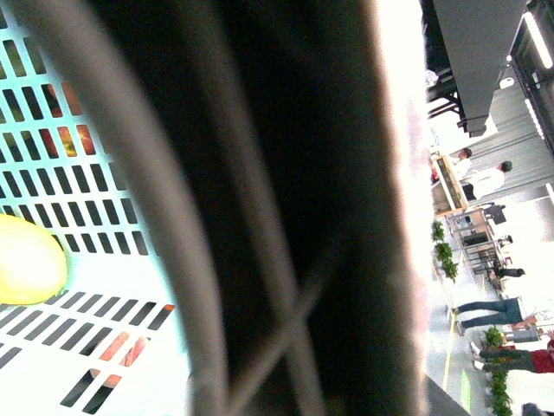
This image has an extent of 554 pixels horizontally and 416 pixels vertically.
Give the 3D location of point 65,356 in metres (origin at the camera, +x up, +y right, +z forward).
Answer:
(-0.096, -0.142, 0.229)

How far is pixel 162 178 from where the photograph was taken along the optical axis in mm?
72

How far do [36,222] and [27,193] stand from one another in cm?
2.4

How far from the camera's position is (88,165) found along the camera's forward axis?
240 millimetres

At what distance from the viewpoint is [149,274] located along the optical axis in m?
0.259

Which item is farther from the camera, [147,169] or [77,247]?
[77,247]

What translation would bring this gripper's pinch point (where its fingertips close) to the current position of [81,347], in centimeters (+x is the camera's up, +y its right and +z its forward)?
(-7.1, -14.2, 13.2)

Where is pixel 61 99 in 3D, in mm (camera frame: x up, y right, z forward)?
(74, -141, 224)

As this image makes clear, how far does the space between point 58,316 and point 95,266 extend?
4.5 cm

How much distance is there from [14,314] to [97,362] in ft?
0.476

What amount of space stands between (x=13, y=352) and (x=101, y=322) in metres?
0.059

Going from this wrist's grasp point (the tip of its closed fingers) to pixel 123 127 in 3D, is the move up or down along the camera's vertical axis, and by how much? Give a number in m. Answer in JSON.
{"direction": "up", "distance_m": 0.039}

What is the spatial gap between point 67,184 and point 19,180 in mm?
44

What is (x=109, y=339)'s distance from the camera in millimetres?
236

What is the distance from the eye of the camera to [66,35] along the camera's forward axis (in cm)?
6.7

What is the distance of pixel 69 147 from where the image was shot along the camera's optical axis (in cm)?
23.7

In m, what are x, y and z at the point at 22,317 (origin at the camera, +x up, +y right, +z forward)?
(-0.081, -0.197, 0.265)

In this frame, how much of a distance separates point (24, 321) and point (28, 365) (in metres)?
0.049

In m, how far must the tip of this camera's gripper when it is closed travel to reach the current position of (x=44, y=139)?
0.232

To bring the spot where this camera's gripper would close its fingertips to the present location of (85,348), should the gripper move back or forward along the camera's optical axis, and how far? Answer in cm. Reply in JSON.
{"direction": "forward", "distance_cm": 13.1}

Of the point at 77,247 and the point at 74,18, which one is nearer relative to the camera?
the point at 74,18

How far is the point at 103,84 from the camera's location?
0.069 metres

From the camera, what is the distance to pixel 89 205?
0.254 m

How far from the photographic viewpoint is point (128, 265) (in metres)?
0.264

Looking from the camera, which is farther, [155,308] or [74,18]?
[155,308]
